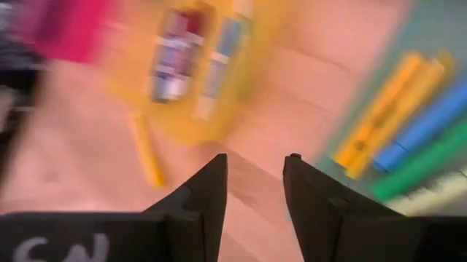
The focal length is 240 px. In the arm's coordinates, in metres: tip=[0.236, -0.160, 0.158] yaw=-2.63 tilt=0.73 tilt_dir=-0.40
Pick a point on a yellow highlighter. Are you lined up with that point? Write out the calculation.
Yellow highlighter: at (392, 90)
Spot straight below the gripper: (314, 173)
Gap right in the picture ~ 0.077 m
Gap up in the picture ~ 0.075 m
Picture right, in the arm's axes = (cos(yaw), sin(yaw)) = (cos(-2.63), sin(-2.63)) = (-0.872, -0.490)
Picture up, in the arm's axes = (-sin(yaw), cos(yaw)) = (0.490, -0.872)
Move = gap right * picture right + gap up * picture up = 0.077 * (-0.872, -0.490) + 0.075 * (0.490, -0.872) = (-0.030, -0.103) m
Goal = tip + move = (0.236, -0.160) + (-0.030, -0.103) = (0.206, -0.263) m
Length of the move = sqrt((-0.030)**2 + (-0.103)**2) = 0.107 m
Lined up (within 0.02 m)? 0.107 >= 0.02, so no
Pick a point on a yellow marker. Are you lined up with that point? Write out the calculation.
Yellow marker: at (144, 146)
Spot straight below the gripper: (314, 173)
Gap right in the picture ~ -0.251 m
Gap up in the picture ~ 0.041 m
Picture right, in the arm's axes = (cos(yaw), sin(yaw)) = (cos(-2.63), sin(-2.63)) = (-0.872, -0.490)
Picture up, in the arm's axes = (-sin(yaw), cos(yaw)) = (0.490, -0.872)
Move = gap right * picture right + gap up * picture up = -0.251 * (-0.872, -0.490) + 0.041 * (0.490, -0.872) = (0.239, 0.087) m
Goal = tip + move = (0.236, -0.160) + (0.239, 0.087) = (0.475, -0.073) m
Length of the move = sqrt(0.239**2 + 0.087**2) = 0.254 m
Lined up (within 0.02 m)? 0.254 >= 0.02, so no
